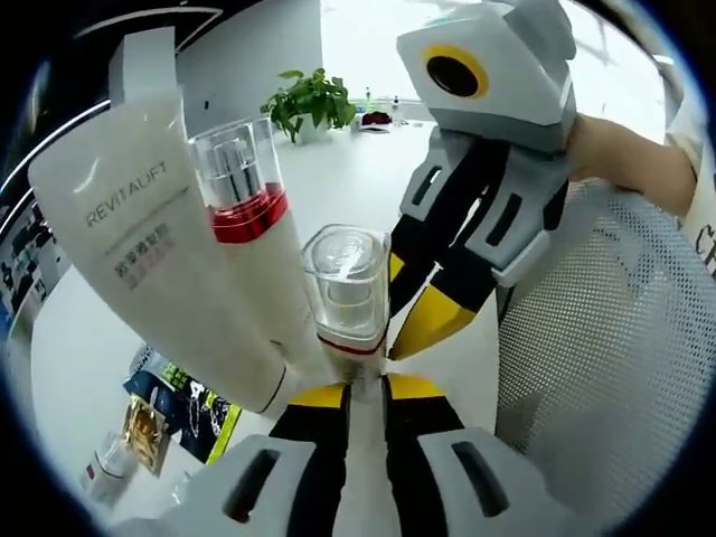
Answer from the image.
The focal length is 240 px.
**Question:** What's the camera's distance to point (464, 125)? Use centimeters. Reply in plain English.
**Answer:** The distance from the camera to point (464, 125) is 9.7 centimetres.

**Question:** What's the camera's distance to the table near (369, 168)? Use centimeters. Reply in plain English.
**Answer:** The distance from the camera to the table near (369, 168) is 52.0 centimetres.

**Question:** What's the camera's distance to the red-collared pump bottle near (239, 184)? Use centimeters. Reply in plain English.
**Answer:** The distance from the camera to the red-collared pump bottle near (239, 184) is 8.4 centimetres.

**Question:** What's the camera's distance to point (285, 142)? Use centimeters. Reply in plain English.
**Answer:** The distance from the camera to point (285, 142) is 89.6 centimetres.

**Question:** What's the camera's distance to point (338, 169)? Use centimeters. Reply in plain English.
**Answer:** The distance from the camera to point (338, 169) is 52.2 centimetres.

